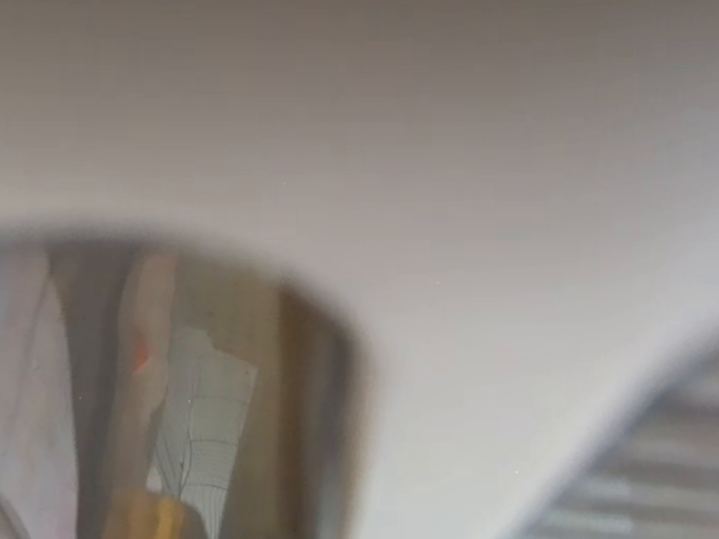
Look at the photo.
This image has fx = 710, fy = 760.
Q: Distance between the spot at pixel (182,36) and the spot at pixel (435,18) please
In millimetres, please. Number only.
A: 13
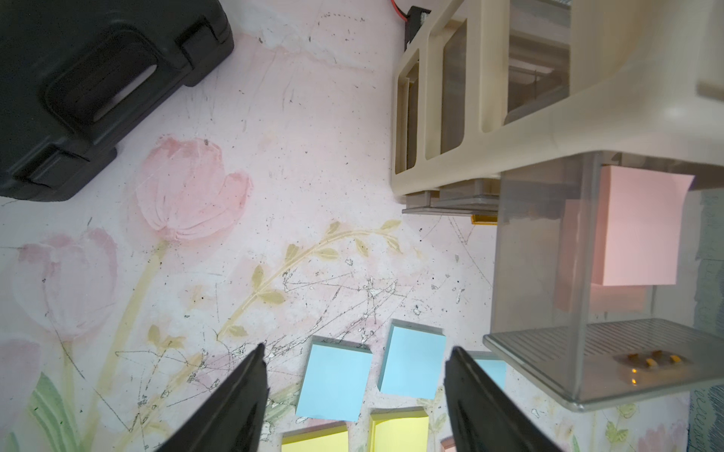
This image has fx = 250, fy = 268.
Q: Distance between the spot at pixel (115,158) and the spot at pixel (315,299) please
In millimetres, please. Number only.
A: 250
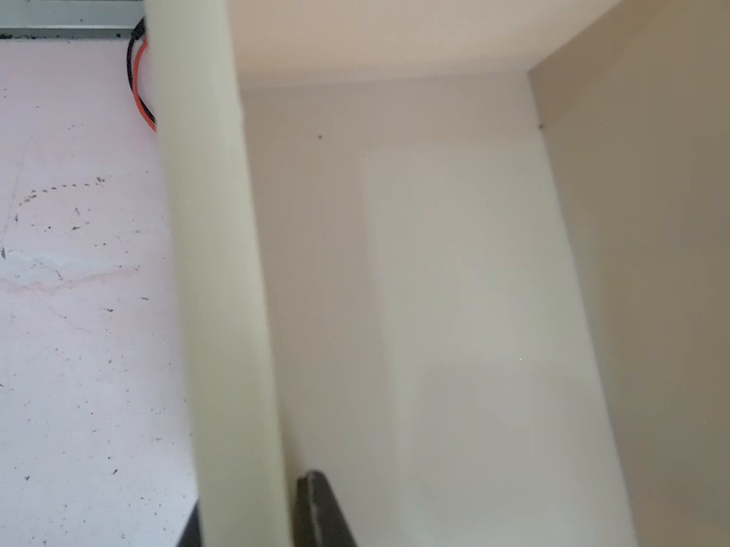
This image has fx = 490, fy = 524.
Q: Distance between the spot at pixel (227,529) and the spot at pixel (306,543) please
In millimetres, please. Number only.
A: 19
